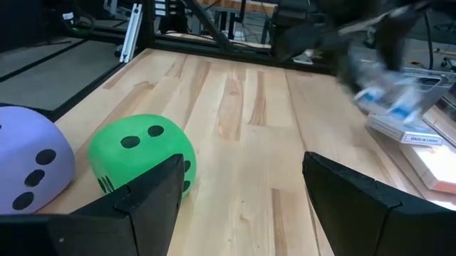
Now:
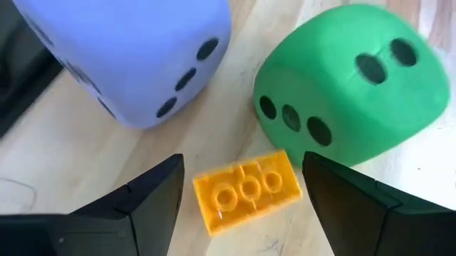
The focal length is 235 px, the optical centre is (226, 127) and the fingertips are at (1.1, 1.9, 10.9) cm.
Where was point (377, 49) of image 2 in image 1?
[139, 132]
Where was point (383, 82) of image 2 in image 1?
[135, 146]
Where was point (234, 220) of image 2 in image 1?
out of view
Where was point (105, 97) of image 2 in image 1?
out of view
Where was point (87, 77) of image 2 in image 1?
out of view
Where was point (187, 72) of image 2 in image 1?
[32, 172]
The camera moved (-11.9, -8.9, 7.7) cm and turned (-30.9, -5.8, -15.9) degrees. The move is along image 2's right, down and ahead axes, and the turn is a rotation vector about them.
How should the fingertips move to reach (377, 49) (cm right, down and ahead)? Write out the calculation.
Same point in image 1: (139, 132)
Lens distortion: small
With the camera's turn undone = (139, 132) rotated by (30.9, 5.8, 15.9) degrees = (174, -29)
Shift in x = 174 - 377 = -203 px
Pixels from centre = 174 - 226 = -52 px
Depth = (focal length * move right - pixels from centre * move ahead) / shift = (235 * (-11.9) - (-52) * 7.7) / (-203) = (-2796.5 - (-400.4)) / (-203) = -2396.1 / (-203) = 11.8 cm
Right of the camera = (x - centre x) * depth / focal length = (377 - 226) * 11.8 / 235 = 7.6 cm
Down from the camera = (y - centre y) * depth / focal length = (49 - 127) * 11.8 / 235 = -3.9 cm
From the fingertips = (right, down, depth) - fingertips = (7.6, -3.9, 11.8) - (1.1, 1.9, 10.9) = (6.5, -5.8, 0.9) cm
Between the fingers? no
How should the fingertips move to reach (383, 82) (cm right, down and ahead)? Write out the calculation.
Same point in image 1: (135, 146)
Lens distortion: small
With the camera's turn undone = (135, 146) rotated by (30.9, 5.8, 15.9) degrees = (168, -12)
Shift in x = 168 - 383 = -215 px
Pixels from centre = 168 - 226 = -58 px
Depth = (focal length * move right - pixels from centre * move ahead) / shift = (235 * (-11.9) - (-58) * 7.7) / (-215) = (-2796.5 - (-446.6)) / (-215) = -2349.9 / (-215) = 10.9 cm
Right of the camera = (x - centre x) * depth / focal length = (383 - 226) * 10.9 / 235 = 7.3 cm
Down from the camera = (y - centre y) * depth / focal length = (82 - 127) * 10.9 / 235 = -2.1 cm
From the fingertips = (right, down, depth) - fingertips = (7.3, -2.1, 10.9) - (1.1, 1.9, 10.9) = (6.2, -4.0, 0.0) cm
Between the fingers? no
